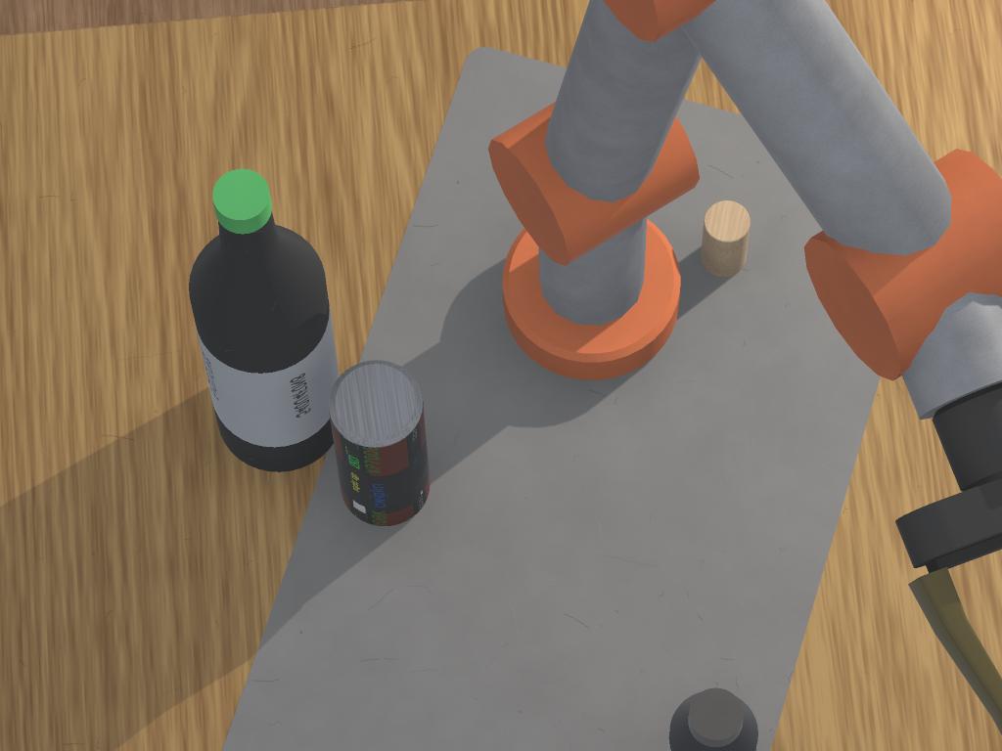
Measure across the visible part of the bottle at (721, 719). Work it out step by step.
Real span ≈ 4.7 cm
Opposite edges: (671, 719), (755, 719)
Span in pixels = 755 − 671 = 84 px
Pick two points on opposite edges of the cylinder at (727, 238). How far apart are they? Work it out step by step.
Real span ≈ 2.7 cm
Opposite edges: (703, 236), (748, 240)
Span in pixels = √((748 − 703)² + (240 − 236)²) = 45 px
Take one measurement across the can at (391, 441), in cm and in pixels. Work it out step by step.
Real span ≈ 5.2 cm
Opposite edges: (334, 449), (424, 437)
Span in pixels = √((424 − 334)² + (449 − 437)²) = 91 px
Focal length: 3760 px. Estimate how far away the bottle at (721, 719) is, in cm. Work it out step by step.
Distance = focal length × real span / span in pixels = 3760 × 4.7 / 84 = 210.4 cm
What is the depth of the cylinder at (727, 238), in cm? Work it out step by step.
Distance = focal length × real span / span in pixels = 3760 × 2.7 / 45 = 225.6 cm
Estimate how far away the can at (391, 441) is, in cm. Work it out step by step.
Distance = focal length × real span / span in pixels = 3760 × 5.2 / 91 = 214.9 cm
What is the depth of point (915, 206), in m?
1.799
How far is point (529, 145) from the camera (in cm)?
206.5
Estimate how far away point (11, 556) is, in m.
2.217
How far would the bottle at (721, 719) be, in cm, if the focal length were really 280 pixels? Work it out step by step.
Distance = focal length × real span / span in pixels = 280 × 4.7 / 84 = 15.7 cm
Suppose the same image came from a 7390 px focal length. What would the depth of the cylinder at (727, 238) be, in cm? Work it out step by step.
Distance = focal length × real span / span in pixels = 7390 × 2.7 / 45 = 443.4 cm
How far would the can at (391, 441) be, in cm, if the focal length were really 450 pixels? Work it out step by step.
Distance = focal length × real span / span in pixels = 450 × 5.2 / 91 = 25.7 cm
